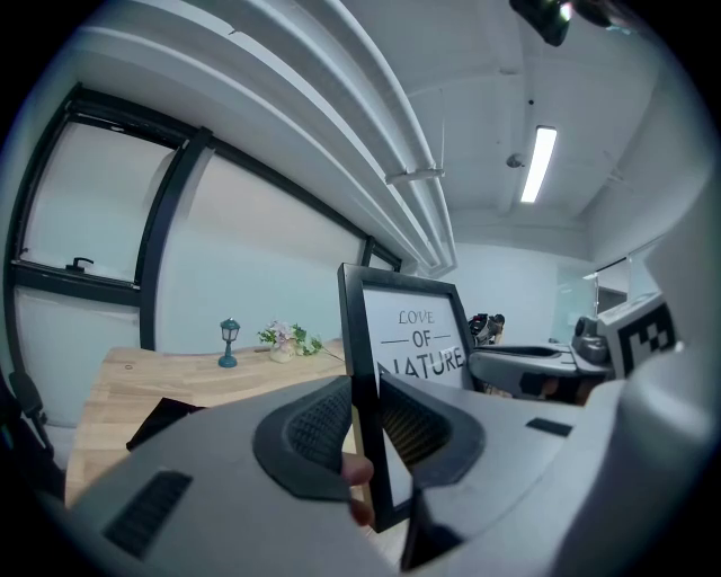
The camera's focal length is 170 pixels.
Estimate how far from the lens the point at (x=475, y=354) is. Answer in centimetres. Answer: Roughly 14.8 cm from the viewpoint.
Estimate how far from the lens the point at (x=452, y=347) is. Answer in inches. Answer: The point at (x=452, y=347) sits about 5.8 in away.
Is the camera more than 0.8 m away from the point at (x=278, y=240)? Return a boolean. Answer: True
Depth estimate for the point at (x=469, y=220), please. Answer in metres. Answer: Somewhere near 3.012 m.
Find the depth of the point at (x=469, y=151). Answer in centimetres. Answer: Somewhere near 176.0 cm.
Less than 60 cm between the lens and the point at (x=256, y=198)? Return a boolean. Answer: False
